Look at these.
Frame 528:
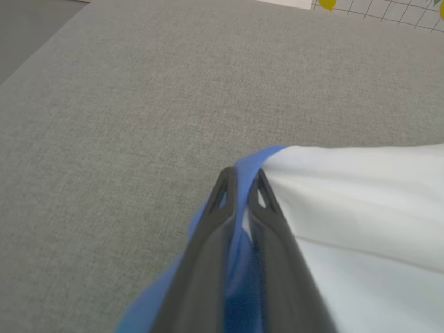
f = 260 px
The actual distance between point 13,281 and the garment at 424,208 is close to 25.1 centimeters.
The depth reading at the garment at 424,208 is 15.8 centimeters.
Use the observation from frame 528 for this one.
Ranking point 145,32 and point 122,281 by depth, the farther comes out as point 145,32.
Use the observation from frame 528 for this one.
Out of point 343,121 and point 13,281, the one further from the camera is point 343,121.
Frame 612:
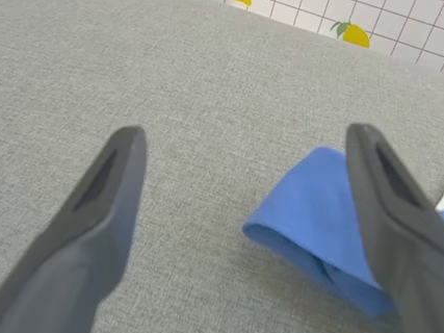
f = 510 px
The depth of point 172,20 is 40.9 centimeters.
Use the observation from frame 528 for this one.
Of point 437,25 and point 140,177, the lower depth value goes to point 140,177.
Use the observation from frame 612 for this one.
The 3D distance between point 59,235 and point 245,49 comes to 33.0 centimeters.
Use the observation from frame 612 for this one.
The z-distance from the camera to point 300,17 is 94.0 centimeters.
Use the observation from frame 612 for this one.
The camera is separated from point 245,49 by 39.1 centimeters.
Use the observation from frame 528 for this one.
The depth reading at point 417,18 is 66.8 centimeters.
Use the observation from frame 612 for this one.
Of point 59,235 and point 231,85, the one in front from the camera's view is point 59,235.
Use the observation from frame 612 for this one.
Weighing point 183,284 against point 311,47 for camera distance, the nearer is point 183,284.
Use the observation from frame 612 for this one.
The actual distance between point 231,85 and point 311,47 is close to 11.3 centimeters.
